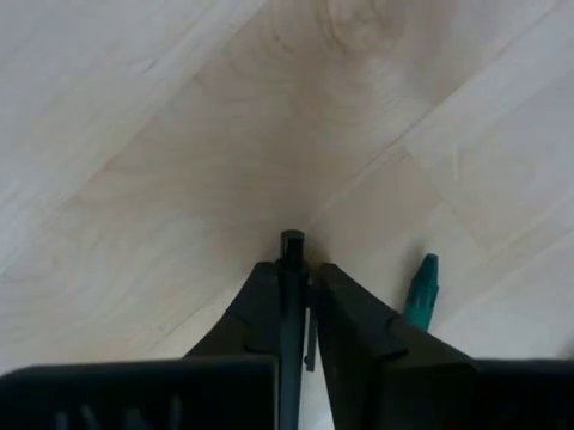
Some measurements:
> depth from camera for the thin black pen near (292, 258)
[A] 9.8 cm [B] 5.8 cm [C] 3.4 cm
A
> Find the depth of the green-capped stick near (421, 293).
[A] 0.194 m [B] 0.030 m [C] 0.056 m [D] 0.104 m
D
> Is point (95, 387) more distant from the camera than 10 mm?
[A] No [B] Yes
B
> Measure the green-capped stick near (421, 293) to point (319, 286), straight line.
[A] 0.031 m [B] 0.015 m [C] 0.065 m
A
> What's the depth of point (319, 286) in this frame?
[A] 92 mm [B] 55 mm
A
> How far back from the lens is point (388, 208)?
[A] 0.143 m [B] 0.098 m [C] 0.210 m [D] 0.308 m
B
